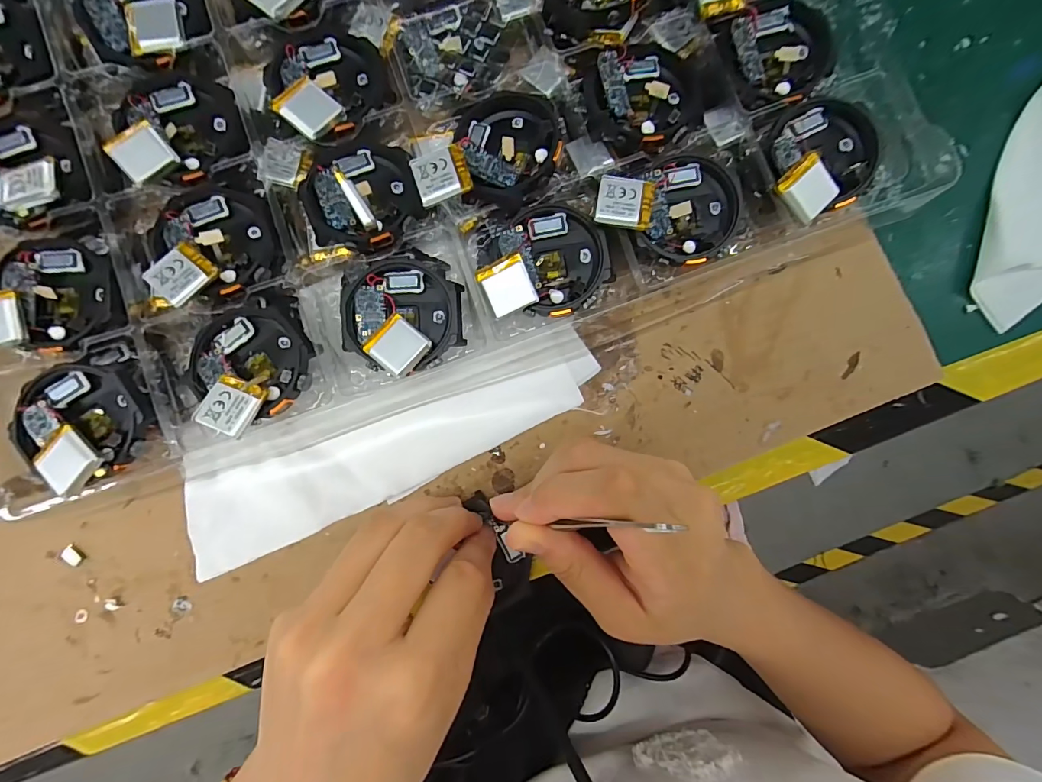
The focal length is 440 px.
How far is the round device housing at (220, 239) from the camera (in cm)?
20.0
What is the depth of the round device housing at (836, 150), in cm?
19.9
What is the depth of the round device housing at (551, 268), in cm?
19.7
